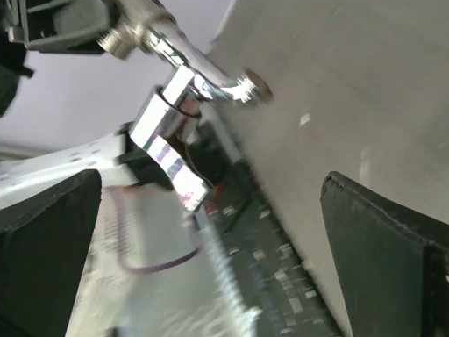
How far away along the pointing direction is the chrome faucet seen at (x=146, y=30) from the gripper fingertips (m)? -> Around 0.084 metres to go.
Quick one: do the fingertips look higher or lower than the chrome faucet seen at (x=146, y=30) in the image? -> The fingertips are lower in the image.
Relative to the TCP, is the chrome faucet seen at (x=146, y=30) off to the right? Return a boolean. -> False
